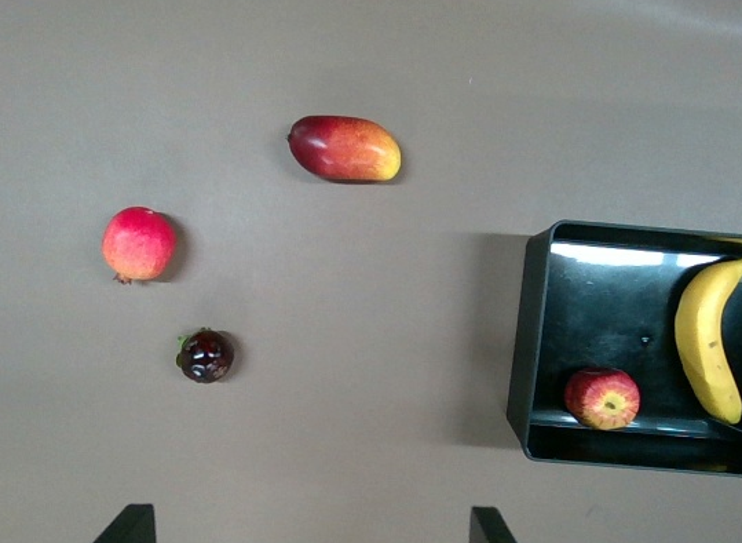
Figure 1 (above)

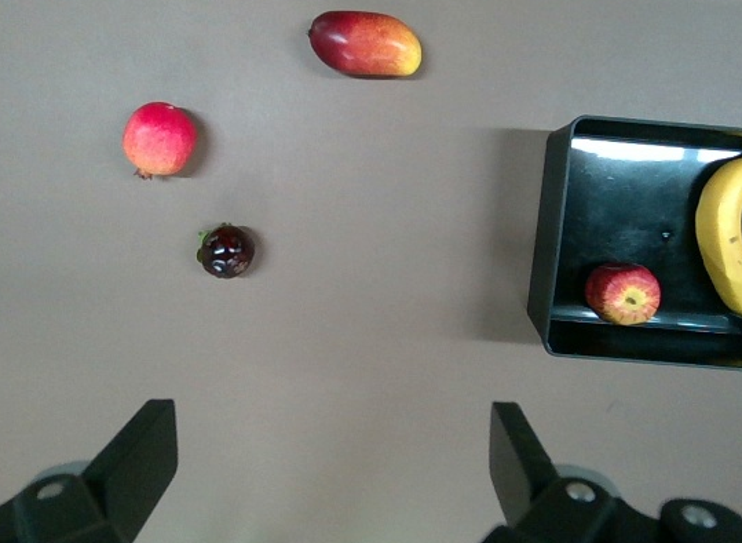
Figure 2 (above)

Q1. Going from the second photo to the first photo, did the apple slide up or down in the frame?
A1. Down

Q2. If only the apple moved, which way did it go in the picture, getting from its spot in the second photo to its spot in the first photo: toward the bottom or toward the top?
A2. Toward the bottom

